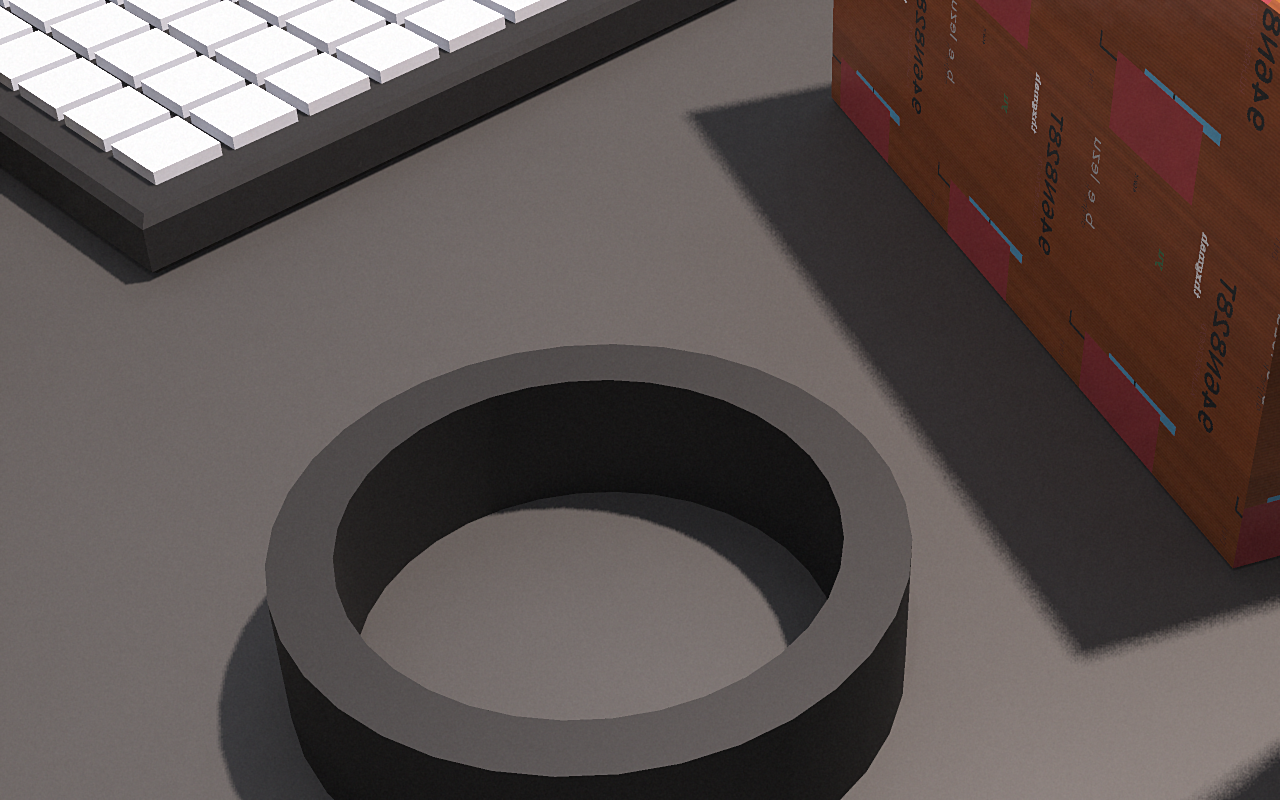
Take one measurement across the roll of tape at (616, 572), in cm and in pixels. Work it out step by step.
True size ≈ 9.4 cm
Edge pixels: (265, 572), (909, 572)
Apparent size = 909 − 265 = 644 px
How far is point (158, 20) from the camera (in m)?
0.459
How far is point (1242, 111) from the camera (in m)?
0.291
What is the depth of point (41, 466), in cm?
35.8
